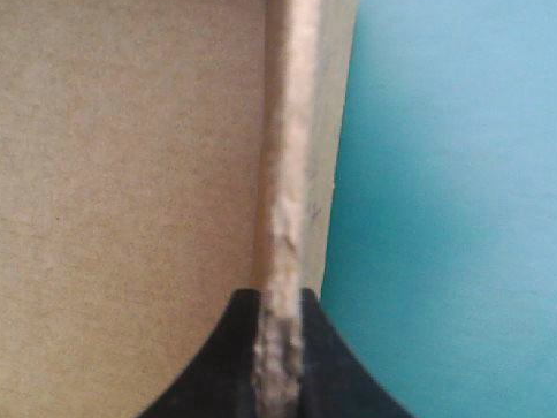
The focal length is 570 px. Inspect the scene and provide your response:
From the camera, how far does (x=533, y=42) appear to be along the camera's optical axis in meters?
0.195

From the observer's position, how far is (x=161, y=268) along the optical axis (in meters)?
0.210

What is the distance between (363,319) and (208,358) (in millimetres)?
137

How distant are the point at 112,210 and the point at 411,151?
112mm

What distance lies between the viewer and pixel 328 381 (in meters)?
0.085

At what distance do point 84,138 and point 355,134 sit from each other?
9.9cm

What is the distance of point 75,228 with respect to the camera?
0.700 ft

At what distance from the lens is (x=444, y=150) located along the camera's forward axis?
0.206 m

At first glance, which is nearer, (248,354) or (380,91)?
(248,354)

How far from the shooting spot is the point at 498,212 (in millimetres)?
207

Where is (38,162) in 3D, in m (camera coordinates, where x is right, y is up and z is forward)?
(-0.089, 0.017, 0.210)

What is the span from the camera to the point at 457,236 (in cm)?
21.0

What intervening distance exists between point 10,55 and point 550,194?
0.199 meters

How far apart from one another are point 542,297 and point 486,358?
0.030m

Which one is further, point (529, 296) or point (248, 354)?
point (529, 296)

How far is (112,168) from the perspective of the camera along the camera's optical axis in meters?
0.205

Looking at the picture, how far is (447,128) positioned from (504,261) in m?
0.052

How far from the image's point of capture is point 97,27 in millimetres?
194

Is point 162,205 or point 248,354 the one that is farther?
point 162,205

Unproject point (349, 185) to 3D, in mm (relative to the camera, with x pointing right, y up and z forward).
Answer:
(26, 9, 212)

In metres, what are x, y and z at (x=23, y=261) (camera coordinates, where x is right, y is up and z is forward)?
(-0.099, -0.020, 0.221)
